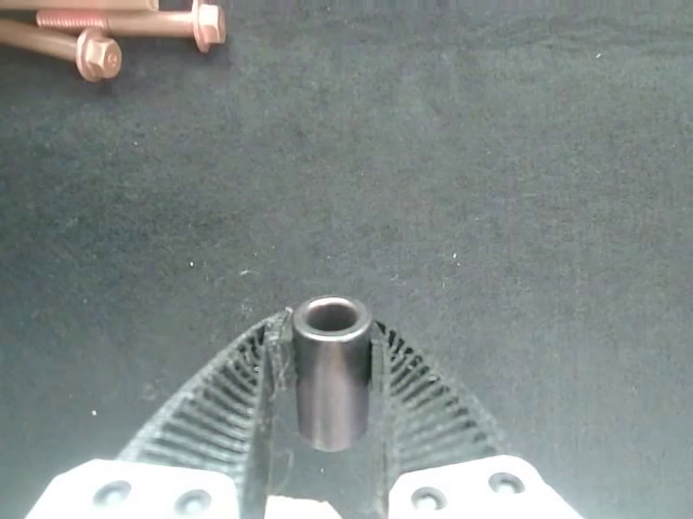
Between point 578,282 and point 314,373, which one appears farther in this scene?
point 578,282

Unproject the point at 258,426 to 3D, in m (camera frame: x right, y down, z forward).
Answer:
(-0.016, 0.033, 0.094)

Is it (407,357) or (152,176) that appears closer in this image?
(407,357)

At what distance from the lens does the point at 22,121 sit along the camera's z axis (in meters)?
0.210

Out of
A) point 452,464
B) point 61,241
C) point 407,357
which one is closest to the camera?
point 452,464

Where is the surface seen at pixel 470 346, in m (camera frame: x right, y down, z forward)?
(0.059, 0.043, 0.225)

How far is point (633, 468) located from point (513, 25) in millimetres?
217

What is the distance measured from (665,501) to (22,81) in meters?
0.348

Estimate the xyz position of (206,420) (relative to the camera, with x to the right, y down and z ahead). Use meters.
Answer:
(-0.025, 0.031, 0.093)

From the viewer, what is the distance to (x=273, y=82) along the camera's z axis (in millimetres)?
223

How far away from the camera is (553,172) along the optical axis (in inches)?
9.18

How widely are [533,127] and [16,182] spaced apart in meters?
0.232

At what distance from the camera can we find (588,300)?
0.231m

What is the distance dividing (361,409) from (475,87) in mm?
169

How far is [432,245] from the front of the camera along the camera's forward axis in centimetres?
22.6

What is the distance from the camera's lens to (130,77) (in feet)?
0.710

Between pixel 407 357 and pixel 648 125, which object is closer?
pixel 407 357

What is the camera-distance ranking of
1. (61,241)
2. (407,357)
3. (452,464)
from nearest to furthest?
(452,464) → (407,357) → (61,241)

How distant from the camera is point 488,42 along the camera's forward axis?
23.4 cm

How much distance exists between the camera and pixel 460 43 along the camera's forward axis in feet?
0.763

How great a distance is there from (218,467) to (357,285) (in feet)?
0.466

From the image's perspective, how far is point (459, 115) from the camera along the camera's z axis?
0.230 m

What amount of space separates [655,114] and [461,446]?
0.225 m
